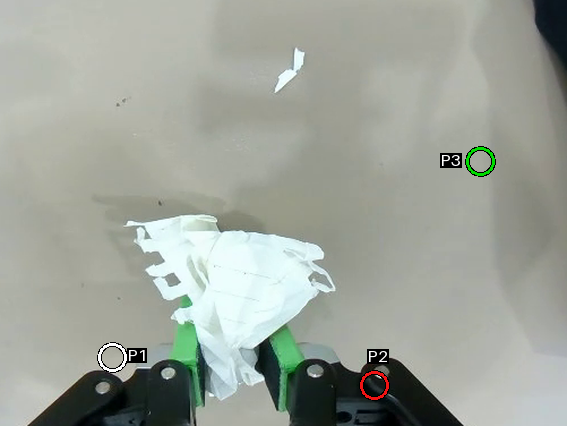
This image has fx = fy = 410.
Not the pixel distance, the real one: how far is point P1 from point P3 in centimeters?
16.7 cm
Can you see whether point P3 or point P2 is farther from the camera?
point P3
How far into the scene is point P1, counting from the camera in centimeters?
16.2 cm
